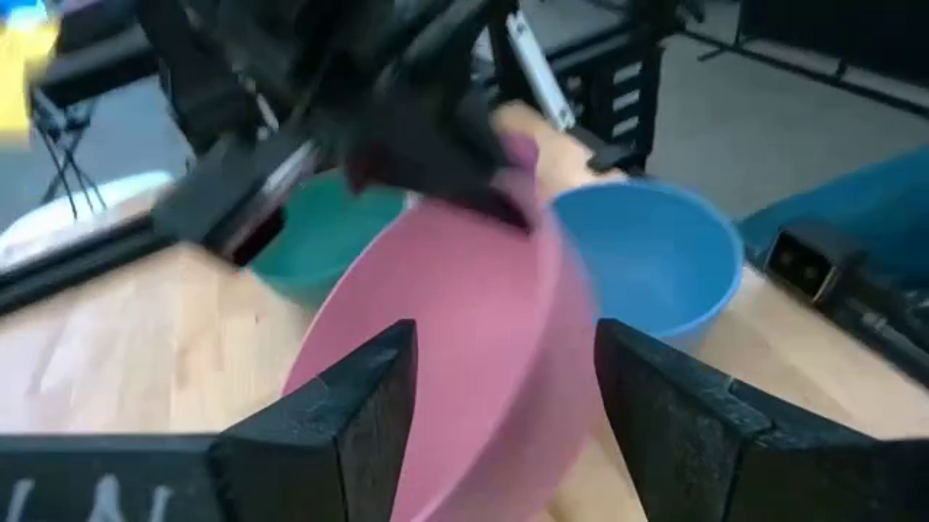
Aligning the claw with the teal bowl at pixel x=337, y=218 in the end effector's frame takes 140 mm to the left and 58 mm down.
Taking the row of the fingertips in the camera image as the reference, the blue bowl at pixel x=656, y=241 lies above it.
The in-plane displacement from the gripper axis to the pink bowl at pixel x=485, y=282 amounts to 2 mm to the left and 26 mm down.
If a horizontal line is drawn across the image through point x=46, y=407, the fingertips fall above it.
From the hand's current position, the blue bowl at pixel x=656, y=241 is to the right.
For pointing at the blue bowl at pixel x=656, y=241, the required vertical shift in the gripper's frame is down.
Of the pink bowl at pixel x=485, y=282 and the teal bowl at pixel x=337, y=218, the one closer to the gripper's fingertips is the pink bowl.
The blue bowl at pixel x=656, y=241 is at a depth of 355 mm.
